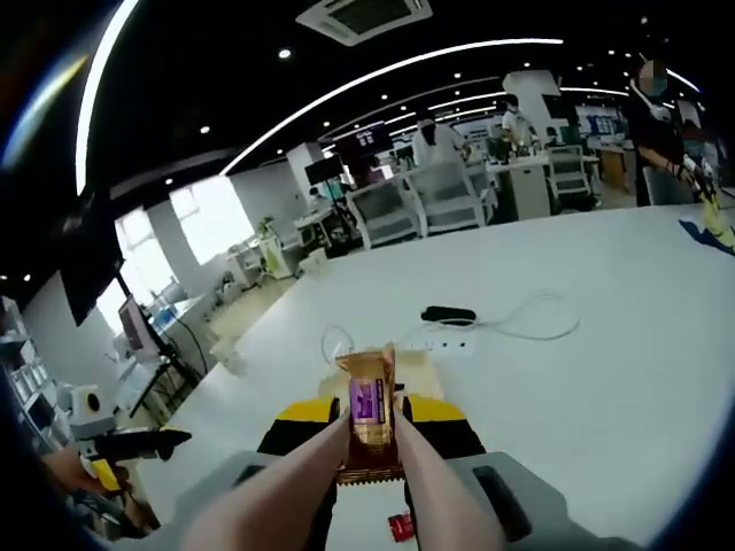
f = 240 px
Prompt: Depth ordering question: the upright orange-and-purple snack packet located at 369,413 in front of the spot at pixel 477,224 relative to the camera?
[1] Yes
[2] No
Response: 1

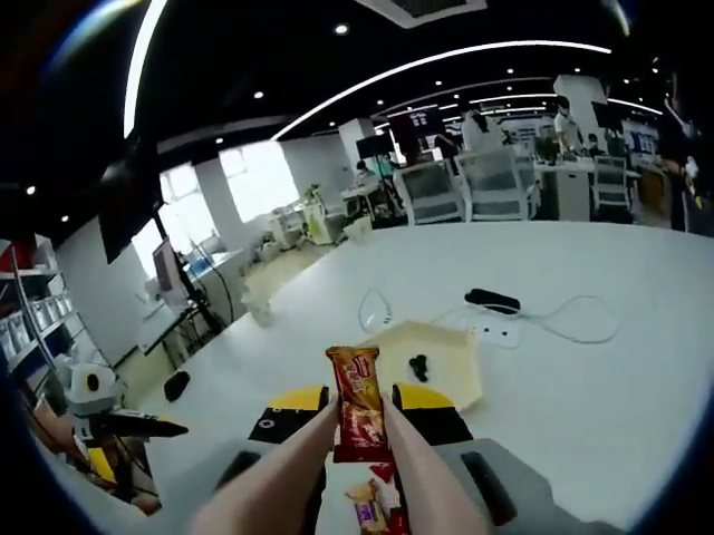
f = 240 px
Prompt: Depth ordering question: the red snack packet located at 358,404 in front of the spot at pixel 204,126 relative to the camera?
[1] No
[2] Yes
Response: 2

